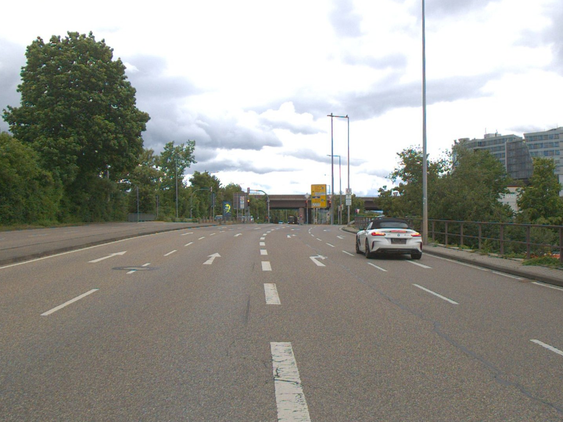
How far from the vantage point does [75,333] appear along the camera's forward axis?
25.6 feet

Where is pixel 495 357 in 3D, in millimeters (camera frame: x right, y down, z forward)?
(2341, 1526, 6820)

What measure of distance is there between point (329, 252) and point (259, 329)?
16.5 m

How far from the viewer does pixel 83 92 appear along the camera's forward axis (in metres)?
60.1

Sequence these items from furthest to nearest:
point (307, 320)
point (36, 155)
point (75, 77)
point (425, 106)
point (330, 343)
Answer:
point (75, 77)
point (36, 155)
point (425, 106)
point (307, 320)
point (330, 343)

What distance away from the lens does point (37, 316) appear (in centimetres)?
885

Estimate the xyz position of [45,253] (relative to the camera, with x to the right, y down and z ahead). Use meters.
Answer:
(-7.22, 1.24, 19.64)

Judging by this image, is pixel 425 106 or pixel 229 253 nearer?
pixel 229 253

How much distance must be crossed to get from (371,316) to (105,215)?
196 feet

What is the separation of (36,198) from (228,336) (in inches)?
1635

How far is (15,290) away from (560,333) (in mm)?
9333

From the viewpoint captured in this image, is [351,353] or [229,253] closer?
[351,353]

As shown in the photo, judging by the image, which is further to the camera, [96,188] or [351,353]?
[96,188]

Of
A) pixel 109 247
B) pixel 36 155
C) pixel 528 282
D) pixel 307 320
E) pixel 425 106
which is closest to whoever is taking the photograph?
pixel 307 320

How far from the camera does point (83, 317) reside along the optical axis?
902 cm

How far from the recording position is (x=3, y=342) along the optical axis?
7344mm

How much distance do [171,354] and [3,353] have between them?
1.77 meters

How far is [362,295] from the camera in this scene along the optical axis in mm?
11722

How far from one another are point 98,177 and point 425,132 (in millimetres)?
48593

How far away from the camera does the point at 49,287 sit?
12.2 metres

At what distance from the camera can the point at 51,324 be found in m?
8.47

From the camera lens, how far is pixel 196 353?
691 cm

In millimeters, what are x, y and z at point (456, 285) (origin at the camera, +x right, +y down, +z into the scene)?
(3794, 1544, 13552)
